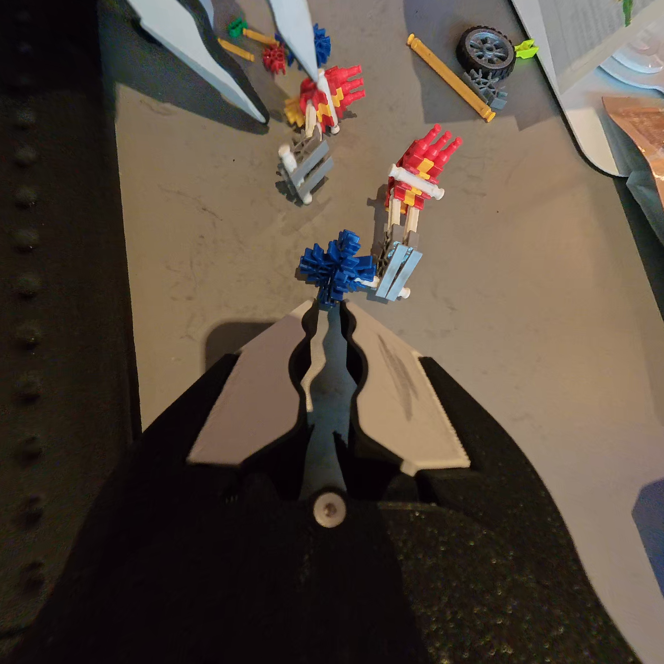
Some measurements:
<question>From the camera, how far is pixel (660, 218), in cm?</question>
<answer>18.4</answer>
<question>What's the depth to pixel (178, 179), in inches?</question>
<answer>6.4</answer>
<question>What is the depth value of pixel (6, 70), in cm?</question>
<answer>13.9</answer>
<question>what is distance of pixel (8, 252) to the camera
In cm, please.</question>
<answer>12.0</answer>
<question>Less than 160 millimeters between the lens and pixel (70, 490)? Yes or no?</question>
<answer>Yes.</answer>
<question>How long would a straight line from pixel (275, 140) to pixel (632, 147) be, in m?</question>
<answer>0.256</answer>
